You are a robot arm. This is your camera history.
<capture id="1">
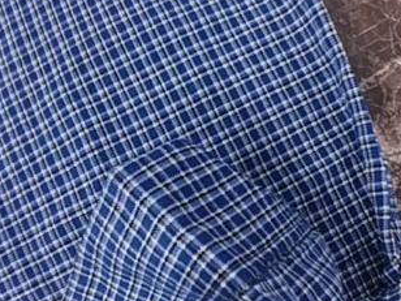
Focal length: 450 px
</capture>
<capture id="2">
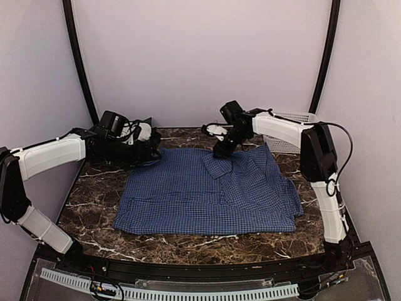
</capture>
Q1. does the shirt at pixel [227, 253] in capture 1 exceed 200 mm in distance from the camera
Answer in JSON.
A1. {"estimate": false}

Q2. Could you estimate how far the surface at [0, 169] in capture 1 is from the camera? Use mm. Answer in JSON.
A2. {"estimate_mm": 177}

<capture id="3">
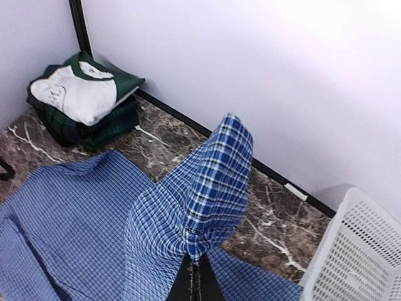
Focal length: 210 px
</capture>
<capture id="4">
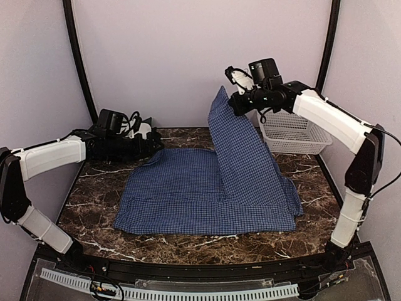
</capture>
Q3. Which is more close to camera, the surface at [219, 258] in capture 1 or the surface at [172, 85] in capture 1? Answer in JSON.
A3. {"estimate": "surface at [219, 258] in capture 1"}

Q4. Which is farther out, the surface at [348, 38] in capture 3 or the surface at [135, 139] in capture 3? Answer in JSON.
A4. {"estimate": "surface at [135, 139] in capture 3"}

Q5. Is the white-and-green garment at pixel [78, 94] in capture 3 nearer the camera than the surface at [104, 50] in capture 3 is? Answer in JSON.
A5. {"estimate": true}

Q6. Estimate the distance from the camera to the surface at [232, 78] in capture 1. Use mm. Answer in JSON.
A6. {"estimate_mm": 178}

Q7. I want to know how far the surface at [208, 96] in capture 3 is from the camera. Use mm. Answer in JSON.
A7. {"estimate_mm": 470}

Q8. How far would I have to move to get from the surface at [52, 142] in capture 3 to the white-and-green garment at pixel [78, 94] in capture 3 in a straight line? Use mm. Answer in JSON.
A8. {"estimate_mm": 159}

